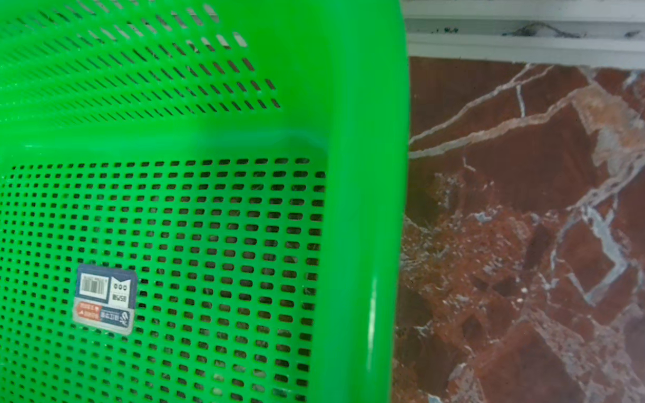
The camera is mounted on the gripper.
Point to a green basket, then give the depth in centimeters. x=365, y=82, 8.1 cm
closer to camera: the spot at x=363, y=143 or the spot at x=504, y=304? the spot at x=363, y=143
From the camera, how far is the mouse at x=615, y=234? not visible
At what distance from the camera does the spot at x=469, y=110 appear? about 16.1 cm
